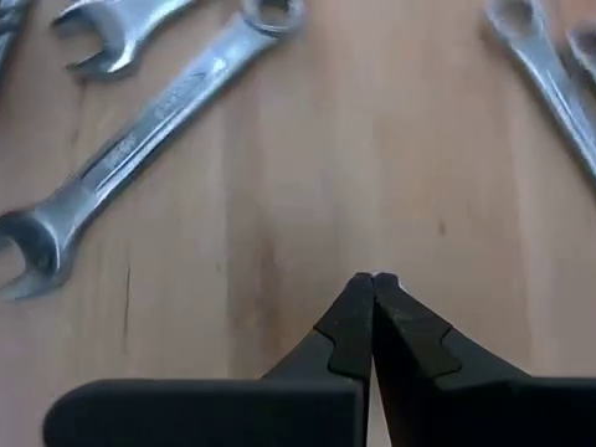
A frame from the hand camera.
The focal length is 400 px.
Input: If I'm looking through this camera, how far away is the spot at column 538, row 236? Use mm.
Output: 111 millimetres
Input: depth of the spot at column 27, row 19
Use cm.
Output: 13.0 centimetres
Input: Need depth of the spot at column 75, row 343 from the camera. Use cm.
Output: 12.0 centimetres
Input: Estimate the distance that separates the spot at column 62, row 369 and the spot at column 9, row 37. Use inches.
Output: 3.9 inches
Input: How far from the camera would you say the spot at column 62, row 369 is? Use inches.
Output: 4.7 inches
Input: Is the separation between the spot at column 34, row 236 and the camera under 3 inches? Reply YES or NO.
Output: NO
